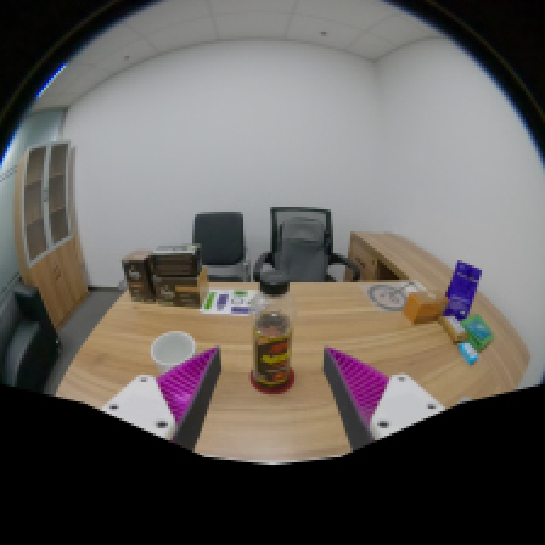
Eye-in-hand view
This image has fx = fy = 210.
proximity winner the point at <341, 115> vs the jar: the jar
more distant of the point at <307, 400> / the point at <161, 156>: the point at <161, 156>
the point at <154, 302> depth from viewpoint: 59.8 centimetres
